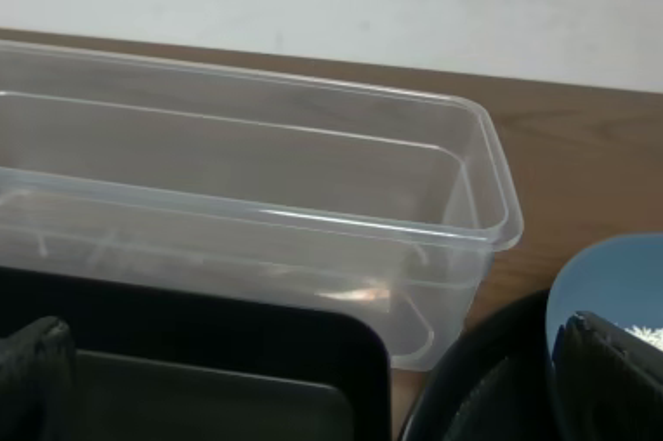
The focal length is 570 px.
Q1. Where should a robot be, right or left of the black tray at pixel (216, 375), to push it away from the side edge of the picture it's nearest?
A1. left

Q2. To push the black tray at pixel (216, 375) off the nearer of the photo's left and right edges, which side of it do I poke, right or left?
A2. right

